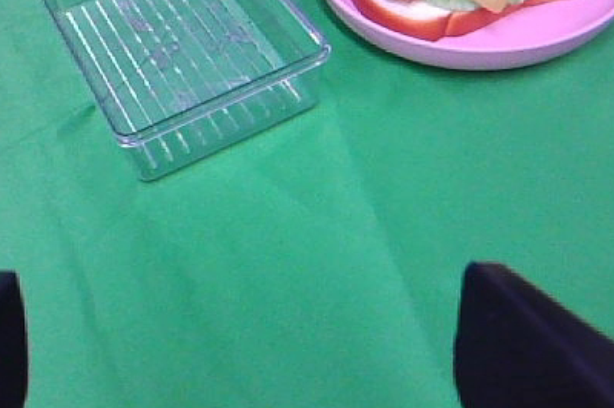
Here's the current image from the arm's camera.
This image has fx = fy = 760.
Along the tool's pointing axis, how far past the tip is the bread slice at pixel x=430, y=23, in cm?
about 36.5 centimeters
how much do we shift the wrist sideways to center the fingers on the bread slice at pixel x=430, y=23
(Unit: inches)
right by 5.0 inches
